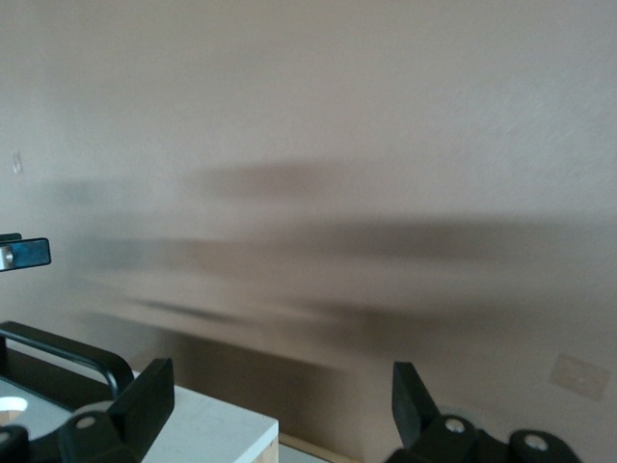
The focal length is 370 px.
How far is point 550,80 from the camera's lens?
229 mm

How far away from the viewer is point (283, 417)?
1.169ft

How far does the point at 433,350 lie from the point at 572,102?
0.623 ft

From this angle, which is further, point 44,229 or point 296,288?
point 44,229

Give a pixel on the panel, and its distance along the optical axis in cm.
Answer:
(211, 434), 20.4 cm

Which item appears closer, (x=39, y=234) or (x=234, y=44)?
(x=234, y=44)

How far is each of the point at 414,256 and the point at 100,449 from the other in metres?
0.231

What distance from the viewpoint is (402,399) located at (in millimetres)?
130

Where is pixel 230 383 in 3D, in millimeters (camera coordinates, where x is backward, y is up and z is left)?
(-383, -155, 83)

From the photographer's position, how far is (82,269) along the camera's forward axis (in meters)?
0.486

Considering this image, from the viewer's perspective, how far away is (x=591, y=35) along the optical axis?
0.218m

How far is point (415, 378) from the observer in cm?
13.1

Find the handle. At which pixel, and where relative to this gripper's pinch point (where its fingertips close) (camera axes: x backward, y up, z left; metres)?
(77,351), offset (-0.075, -0.017, 0.140)

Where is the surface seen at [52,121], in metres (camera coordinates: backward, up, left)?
(-0.484, 0.147, 0.338)

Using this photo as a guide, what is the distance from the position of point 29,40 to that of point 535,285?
642mm

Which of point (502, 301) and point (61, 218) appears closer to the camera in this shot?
point (502, 301)

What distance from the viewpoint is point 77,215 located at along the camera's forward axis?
48.0 cm

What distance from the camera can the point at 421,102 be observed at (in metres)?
0.266

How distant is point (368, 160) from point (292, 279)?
4.86 inches
